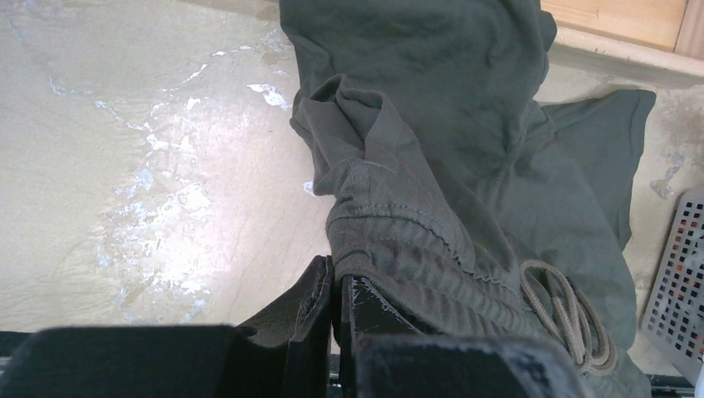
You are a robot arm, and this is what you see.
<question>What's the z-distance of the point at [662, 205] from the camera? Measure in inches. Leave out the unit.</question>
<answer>16.9</answer>
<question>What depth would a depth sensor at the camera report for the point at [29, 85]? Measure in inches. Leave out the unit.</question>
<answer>11.7</answer>
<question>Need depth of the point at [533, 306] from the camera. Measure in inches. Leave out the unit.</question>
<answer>11.6</answer>
